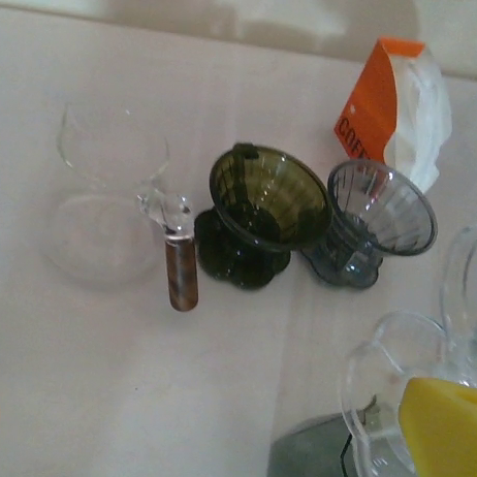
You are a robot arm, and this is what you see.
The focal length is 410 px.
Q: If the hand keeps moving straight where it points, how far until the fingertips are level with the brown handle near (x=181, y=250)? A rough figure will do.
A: 7 in
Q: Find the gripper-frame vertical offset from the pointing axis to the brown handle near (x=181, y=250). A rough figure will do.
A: down 2 in
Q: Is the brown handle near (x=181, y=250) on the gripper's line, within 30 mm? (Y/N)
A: N
